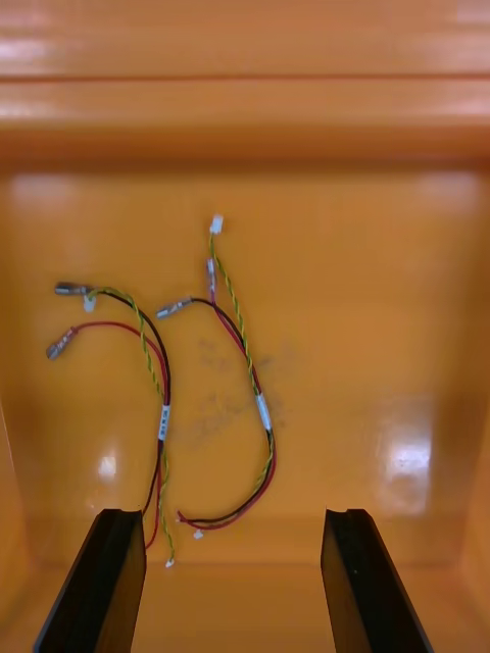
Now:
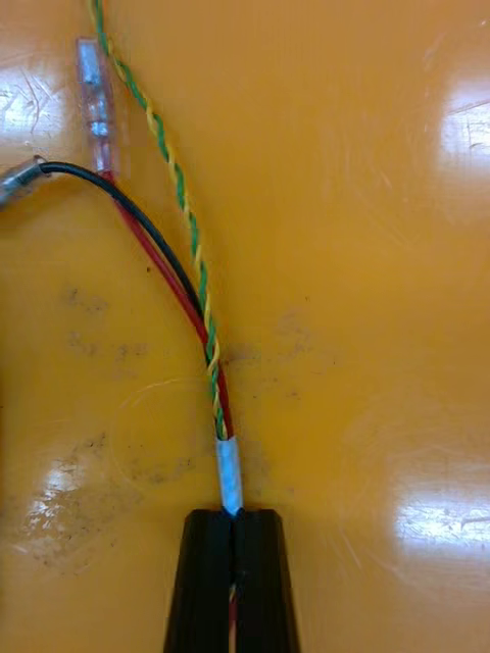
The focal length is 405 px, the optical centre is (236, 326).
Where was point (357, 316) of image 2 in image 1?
[310, 344]
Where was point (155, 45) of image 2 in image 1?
[231, 258]
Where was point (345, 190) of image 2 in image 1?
[302, 300]
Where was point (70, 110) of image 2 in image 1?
[200, 280]
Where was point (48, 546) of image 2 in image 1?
[192, 442]
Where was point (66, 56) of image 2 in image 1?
[199, 263]
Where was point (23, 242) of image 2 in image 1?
[183, 326]
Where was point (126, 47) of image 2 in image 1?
[220, 259]
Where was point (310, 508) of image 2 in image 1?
[298, 418]
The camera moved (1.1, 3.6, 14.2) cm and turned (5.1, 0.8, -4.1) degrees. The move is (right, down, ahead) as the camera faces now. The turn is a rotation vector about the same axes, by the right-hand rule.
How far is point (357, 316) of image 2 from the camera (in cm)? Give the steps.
Match in image 1: (310, 344)
Lens distortion: small
Corrected for the turn = (310, 344) rotated by (-5.1, -0.8, 4.1) degrees = (302, 385)
Shift in y = 385 - 316 = 69 px
Pixels from centre = 385 - 326 = 59 px
Depth = (focal length * move down - pixels from centre * move ahead) / shift = (405 * 3.6 - 59 * 14.2) / 69 = (1458 - 837.8) / 69 = 620.2 / 69 = 9.0 cm
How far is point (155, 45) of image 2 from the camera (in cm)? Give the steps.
Match in image 1: (231, 258)
Lens distortion: small
Corrected for the turn = (231, 258) rotated by (-5.1, -0.8, 4.1) degrees = (229, 294)
Shift in y = 294 - 45 = 249 px
Pixels from centre = 294 - 326 = -32 px
Depth = (focal length * move down - pixels from centre * move ahead) / shift = (405 * 3.6 - (-32) * 14.2) / 249 = (1458 - (-454.4)) / 249 = 1912.4 / 249 = 7.7 cm
